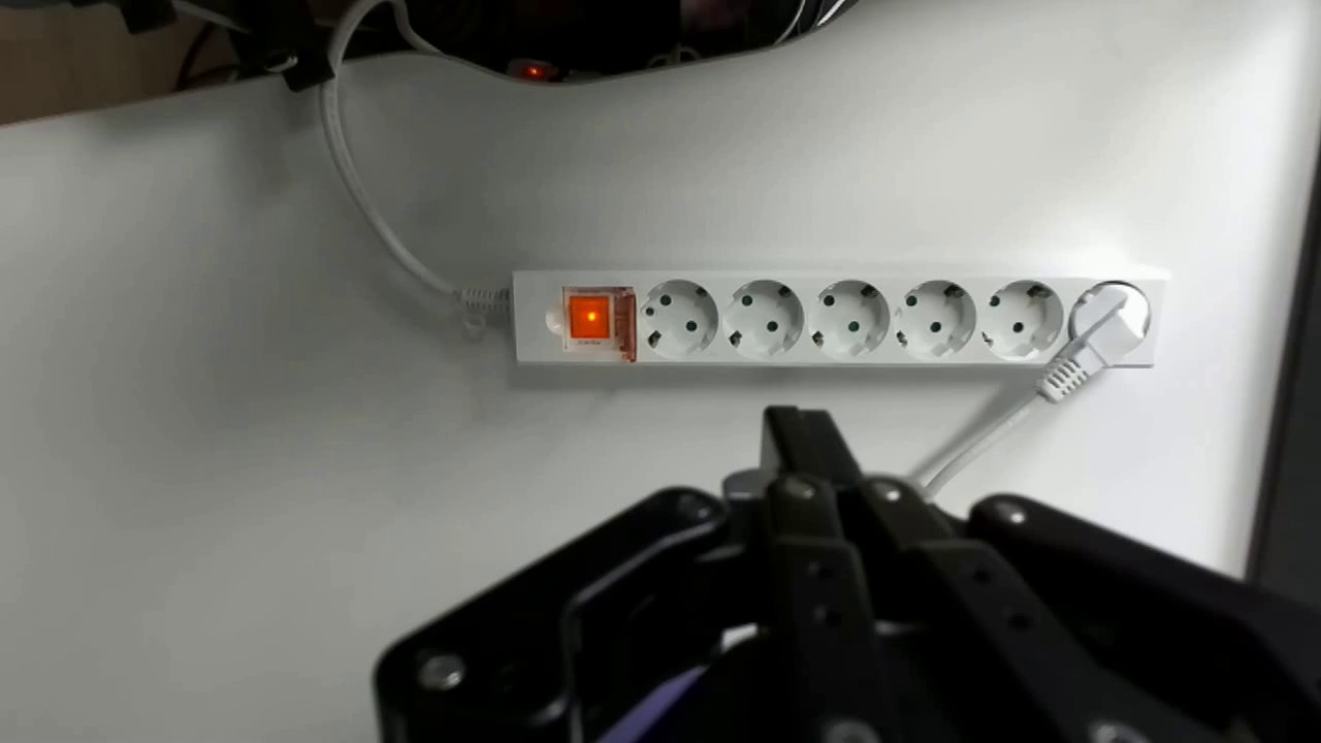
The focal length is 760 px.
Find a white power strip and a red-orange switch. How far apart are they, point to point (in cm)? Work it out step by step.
White power strip: pixel (727, 318), depth ≈ 39.1 cm
Red-orange switch: pixel (589, 308), depth ≈ 39.2 cm
Difference across the image ≈ 7.1 cm
Depth difference = 39.2 - 39.1 = 0.1 cm
Total distance = √(difference across the image² + depth difference²) = √(7.1² + 0.1²) = 7.1 cm
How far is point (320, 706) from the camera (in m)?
0.490
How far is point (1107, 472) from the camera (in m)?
0.440
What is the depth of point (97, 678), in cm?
48.7
